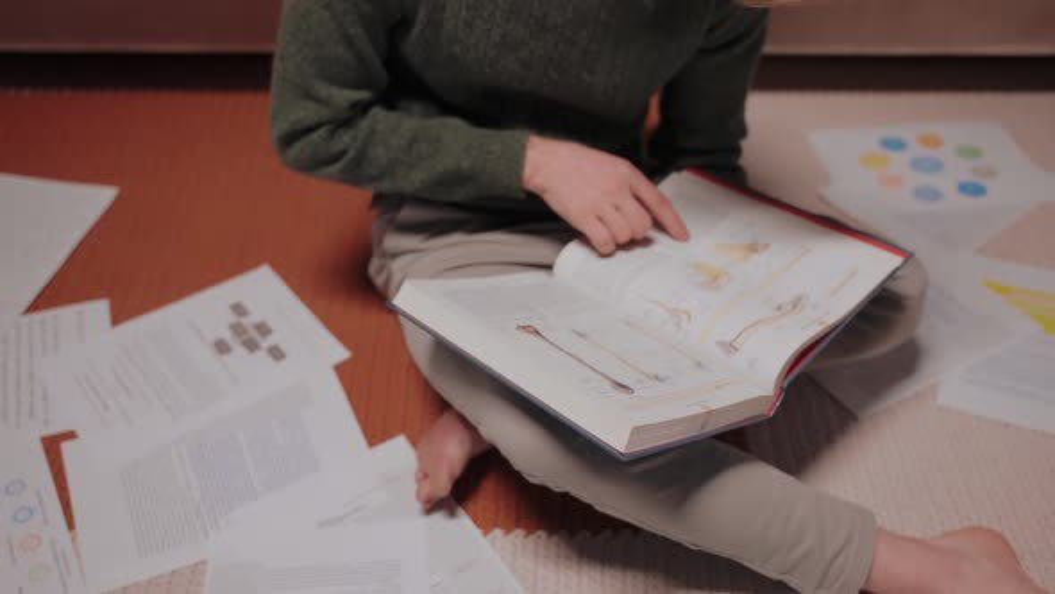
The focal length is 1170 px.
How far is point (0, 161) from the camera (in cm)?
148.2
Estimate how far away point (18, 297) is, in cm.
127.8
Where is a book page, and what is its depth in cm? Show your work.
Pixel: (573, 351)
Opposite edges: (401, 290), (759, 394)
Size in the image = √((759 − 401)² + (394 − 290)²) = 373 px
Physical size ≈ 27.8 cm
Distance = focal length × physical size ÷ size in the image = 1170 × 27.8 ÷ 373 = 87.2 cm
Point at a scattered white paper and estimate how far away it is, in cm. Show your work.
Pixel: (190, 356)
Opposite edges: (58, 396), (315, 321)
Size in the image = √((315 − 58)² + (396 − 321)²) = 268 px
Physical size ≈ 27.6 cm
Distance = focal length × physical size ÷ size in the image = 1170 × 27.6 ÷ 268 = 120.5 cm
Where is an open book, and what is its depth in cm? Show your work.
Pixel: (664, 319)
Opposite edges: (399, 312), (907, 258)
Size in the image = √((907 − 399)² + (312 − 258)²) = 511 px
Physical size ≈ 40.2 cm
Distance = focal length × physical size ÷ size in the image = 1170 × 40.2 ÷ 511 = 92.0 cm
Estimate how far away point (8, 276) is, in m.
1.306
